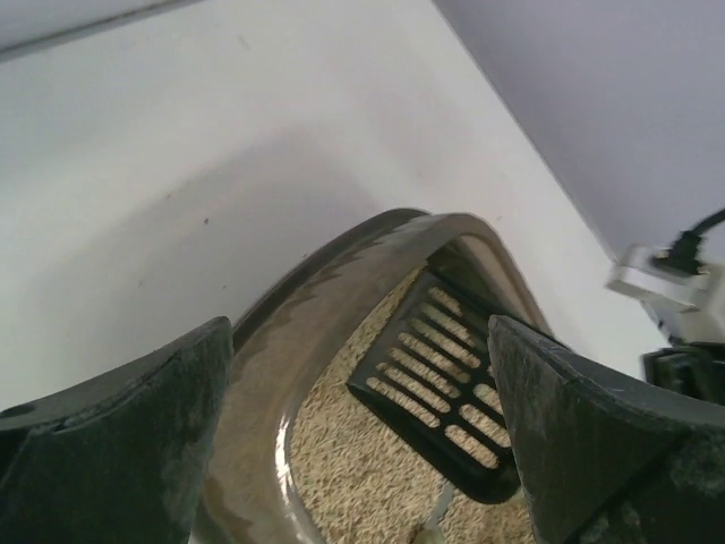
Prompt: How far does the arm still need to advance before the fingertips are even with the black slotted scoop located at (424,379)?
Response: 4.0 cm

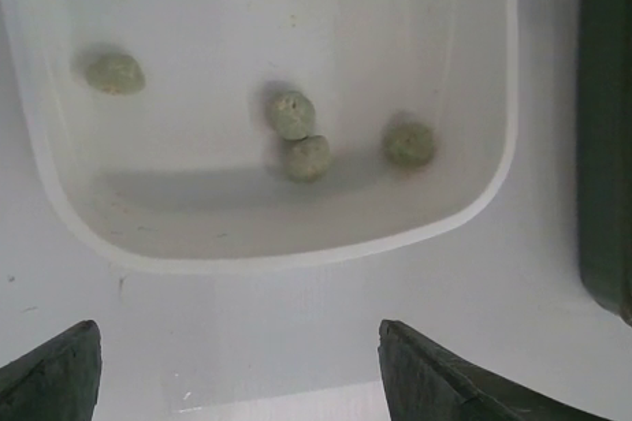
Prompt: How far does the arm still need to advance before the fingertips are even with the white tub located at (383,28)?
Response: 28.1 cm

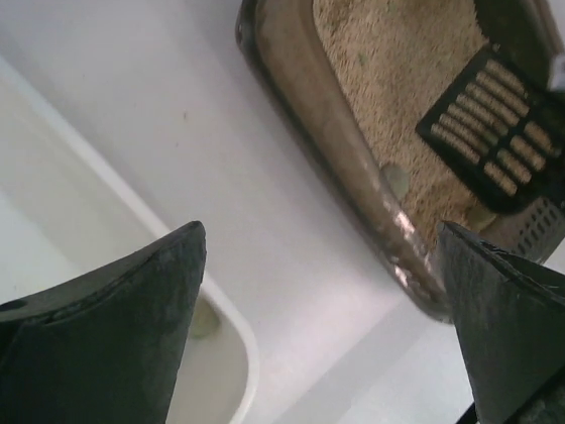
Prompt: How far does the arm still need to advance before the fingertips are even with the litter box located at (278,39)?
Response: 15.9 cm

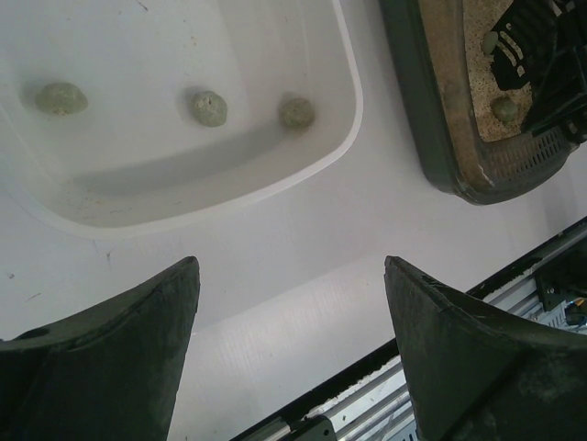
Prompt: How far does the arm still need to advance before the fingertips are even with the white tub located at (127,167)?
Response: 14.5 cm

